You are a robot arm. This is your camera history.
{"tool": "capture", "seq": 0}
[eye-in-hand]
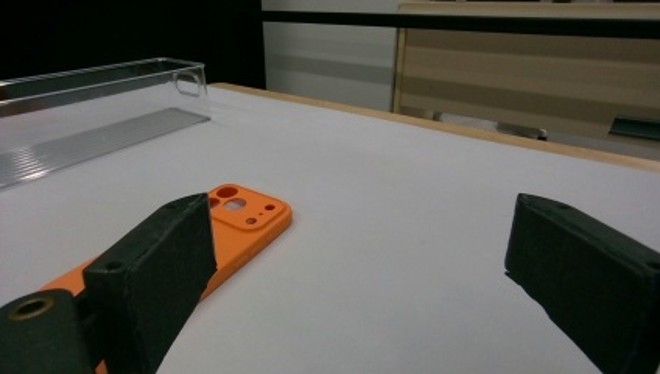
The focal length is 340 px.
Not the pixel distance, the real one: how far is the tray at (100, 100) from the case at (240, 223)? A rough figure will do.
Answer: Around 0.24 metres.
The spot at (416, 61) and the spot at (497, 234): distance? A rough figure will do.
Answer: My estimate is 1.34 metres.
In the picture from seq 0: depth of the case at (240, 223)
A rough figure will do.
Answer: It's 0.24 metres away.
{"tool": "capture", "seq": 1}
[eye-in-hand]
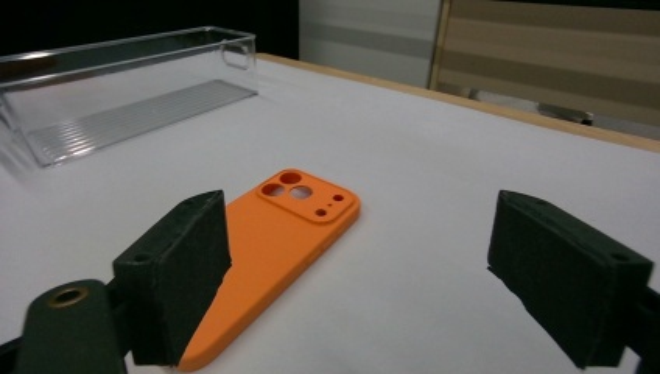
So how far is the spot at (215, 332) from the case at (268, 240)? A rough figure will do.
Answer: It's about 0.06 metres.
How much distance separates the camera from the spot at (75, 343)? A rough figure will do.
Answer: Roughly 0.05 metres from the viewpoint.
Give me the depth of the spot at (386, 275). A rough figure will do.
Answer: Depth: 0.20 metres.
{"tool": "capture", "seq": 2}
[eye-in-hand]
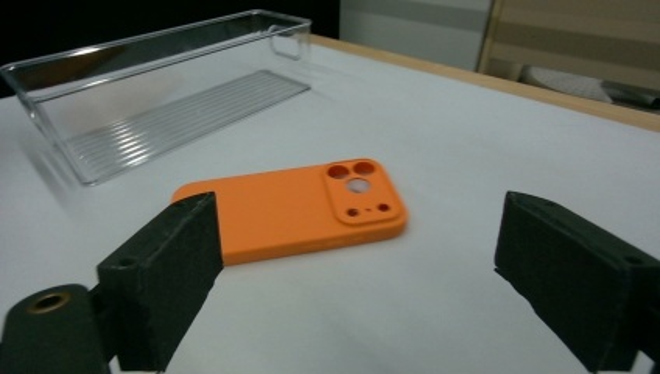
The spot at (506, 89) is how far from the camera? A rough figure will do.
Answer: About 0.43 metres from the camera.
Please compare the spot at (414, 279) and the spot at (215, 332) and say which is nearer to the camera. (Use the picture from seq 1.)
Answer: Looks like the spot at (215, 332).
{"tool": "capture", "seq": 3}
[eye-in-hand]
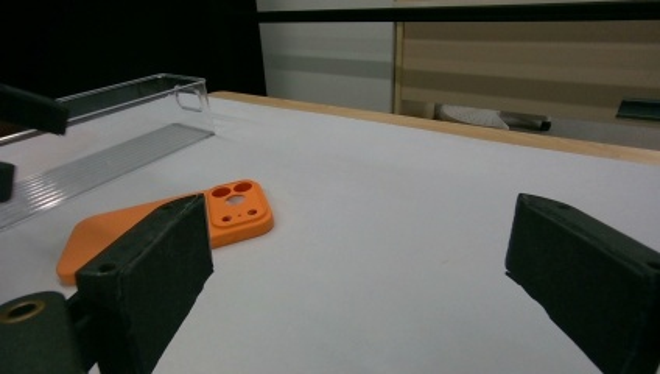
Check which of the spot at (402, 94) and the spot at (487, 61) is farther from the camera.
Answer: That's the spot at (402, 94).
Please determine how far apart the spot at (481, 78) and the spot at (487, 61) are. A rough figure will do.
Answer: Best guess: 0.07 metres.
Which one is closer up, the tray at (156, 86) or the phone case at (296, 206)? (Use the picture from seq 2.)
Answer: The nearer one is the phone case.
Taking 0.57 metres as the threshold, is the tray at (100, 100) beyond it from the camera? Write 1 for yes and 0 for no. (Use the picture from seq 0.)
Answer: 0
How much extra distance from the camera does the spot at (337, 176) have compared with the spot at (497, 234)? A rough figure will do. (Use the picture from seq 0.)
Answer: Something like 0.08 metres.
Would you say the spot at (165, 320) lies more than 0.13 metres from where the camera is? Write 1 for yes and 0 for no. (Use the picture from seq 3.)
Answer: 0
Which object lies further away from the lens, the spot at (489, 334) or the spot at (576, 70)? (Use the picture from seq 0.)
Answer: The spot at (576, 70) lies farther out.
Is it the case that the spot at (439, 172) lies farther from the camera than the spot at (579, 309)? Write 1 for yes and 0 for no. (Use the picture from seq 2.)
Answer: 1
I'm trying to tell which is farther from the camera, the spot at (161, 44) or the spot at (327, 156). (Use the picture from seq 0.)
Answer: The spot at (161, 44), I'd say.
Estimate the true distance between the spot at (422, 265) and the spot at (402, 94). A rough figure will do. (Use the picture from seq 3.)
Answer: 1.42 metres or so.
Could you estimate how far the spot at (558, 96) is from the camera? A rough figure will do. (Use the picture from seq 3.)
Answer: It's 1.23 metres away.
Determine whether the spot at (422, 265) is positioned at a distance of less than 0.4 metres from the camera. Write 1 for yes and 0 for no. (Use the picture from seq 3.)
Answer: 1
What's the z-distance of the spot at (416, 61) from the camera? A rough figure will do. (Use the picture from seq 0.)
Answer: 1.44 metres from the camera.
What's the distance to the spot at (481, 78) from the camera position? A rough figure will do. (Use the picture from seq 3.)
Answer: I'd estimate 1.34 metres.
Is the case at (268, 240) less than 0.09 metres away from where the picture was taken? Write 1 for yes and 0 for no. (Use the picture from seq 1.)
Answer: 0
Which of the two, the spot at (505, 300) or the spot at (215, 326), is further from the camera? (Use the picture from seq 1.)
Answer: I think the spot at (505, 300).
